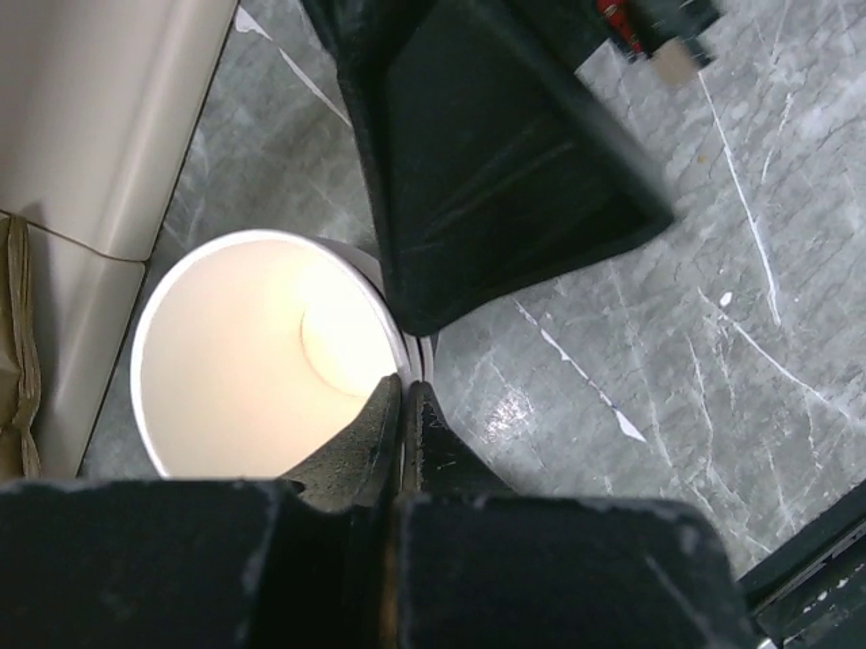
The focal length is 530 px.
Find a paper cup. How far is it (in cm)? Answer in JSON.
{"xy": [265, 341], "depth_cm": 20.3}
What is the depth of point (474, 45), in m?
0.09
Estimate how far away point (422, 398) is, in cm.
12.4
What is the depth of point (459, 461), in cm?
8.7
